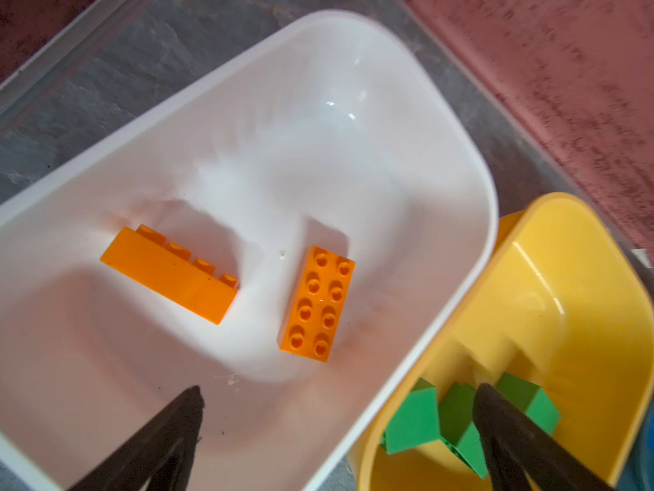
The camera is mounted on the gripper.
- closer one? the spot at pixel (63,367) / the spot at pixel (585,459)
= spot at pixel (63,367)
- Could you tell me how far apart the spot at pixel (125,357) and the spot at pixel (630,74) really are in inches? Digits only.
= 16.1
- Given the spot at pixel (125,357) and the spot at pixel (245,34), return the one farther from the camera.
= spot at pixel (245,34)
